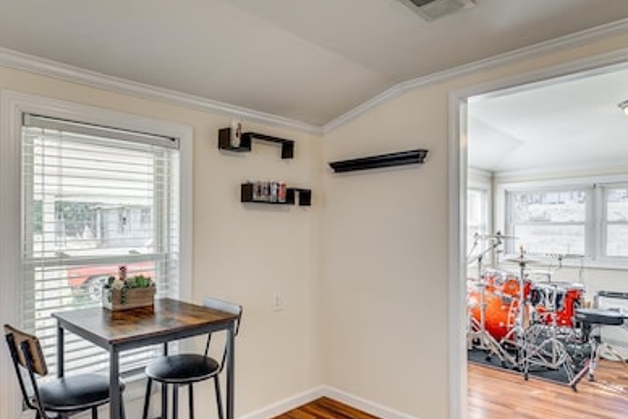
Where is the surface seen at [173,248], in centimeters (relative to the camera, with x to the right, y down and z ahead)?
(-85, 23, 243)

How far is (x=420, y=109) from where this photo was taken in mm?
2994

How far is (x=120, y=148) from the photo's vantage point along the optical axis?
2203 millimetres

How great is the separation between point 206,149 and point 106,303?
1.14m

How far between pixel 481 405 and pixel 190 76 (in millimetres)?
3197

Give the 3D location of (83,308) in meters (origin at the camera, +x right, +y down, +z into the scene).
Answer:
(-1.19, 0.51, 2.00)

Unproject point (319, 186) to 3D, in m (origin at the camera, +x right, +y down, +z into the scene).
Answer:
(0.02, -0.17, 3.47)

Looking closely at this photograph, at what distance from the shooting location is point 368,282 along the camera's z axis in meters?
3.18

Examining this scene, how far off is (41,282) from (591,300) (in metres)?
6.33

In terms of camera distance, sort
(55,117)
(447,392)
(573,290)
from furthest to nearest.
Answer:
(573,290), (447,392), (55,117)

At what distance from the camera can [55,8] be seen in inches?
64.7

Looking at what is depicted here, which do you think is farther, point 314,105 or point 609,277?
point 609,277

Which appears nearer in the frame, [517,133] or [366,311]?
[366,311]

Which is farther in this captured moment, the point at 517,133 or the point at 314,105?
the point at 517,133

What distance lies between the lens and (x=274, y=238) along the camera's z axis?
307 centimetres

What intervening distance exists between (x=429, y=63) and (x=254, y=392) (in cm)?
242

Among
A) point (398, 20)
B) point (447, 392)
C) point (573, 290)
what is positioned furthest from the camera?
point (573, 290)

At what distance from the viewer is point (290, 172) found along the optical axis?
10.6ft

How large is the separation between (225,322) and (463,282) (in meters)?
1.63

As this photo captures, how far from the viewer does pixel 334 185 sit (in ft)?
11.2

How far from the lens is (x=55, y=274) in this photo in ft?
6.28

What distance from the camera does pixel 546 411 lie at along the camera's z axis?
3.39 metres

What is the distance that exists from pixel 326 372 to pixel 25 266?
241cm
